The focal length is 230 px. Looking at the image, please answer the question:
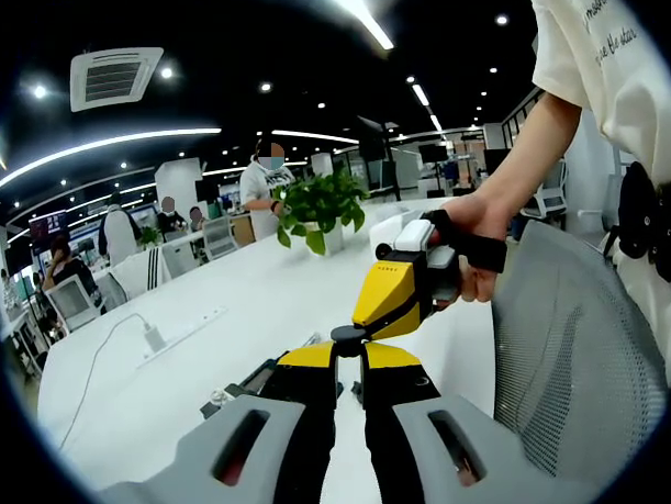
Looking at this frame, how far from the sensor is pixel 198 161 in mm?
4766

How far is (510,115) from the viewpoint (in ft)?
12.976

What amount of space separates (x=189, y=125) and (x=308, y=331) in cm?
477.6

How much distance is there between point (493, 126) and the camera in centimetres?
434.0

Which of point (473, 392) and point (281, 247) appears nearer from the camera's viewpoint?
point (473, 392)

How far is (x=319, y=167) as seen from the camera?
5242 mm

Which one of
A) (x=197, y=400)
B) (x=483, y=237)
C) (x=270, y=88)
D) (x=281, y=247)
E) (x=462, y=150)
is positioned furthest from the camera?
(x=462, y=150)

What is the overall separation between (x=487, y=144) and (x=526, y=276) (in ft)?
20.644

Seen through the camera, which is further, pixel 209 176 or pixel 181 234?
pixel 209 176

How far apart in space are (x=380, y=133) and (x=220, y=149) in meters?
4.647

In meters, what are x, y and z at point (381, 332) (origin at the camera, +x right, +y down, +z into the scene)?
(0.024, 0.043, 0.118)

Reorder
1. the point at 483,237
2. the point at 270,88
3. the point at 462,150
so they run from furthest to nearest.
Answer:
the point at 462,150
the point at 270,88
the point at 483,237

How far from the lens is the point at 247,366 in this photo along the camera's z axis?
1.083ft

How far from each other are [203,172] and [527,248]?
6.229 metres

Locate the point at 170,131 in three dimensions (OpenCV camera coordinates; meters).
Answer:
(-3.079, -2.186, 3.071)

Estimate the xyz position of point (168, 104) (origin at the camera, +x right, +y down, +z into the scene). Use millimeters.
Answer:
(-2707, -2305, 2432)

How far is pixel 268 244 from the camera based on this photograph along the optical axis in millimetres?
1238

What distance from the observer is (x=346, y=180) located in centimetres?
77.8

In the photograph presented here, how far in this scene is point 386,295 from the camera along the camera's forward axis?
11.9 centimetres

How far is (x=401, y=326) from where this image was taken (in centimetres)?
12.9

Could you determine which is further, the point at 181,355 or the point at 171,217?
the point at 171,217

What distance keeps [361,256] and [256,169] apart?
1.192 meters

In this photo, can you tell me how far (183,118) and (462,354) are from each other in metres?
4.738
